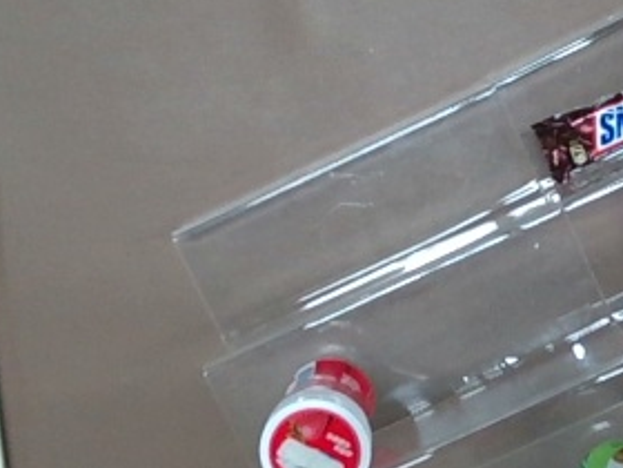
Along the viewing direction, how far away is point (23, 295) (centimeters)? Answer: around 61.1 cm
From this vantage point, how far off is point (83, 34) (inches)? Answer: around 23.1 in
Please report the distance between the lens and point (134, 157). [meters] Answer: around 0.590 m
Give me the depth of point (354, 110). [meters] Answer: around 0.569 m
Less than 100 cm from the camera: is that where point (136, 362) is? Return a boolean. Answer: true
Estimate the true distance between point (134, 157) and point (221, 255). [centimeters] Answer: around 8.4 cm
